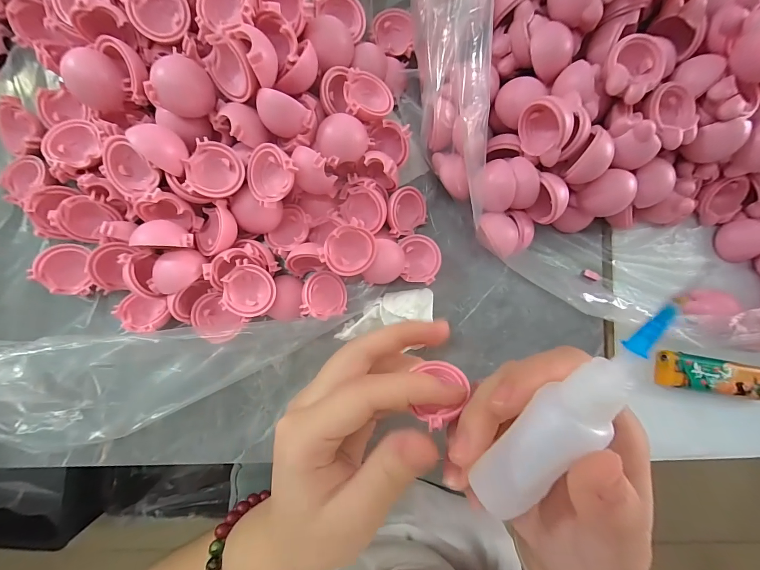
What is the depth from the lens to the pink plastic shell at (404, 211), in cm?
20.1
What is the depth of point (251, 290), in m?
0.18
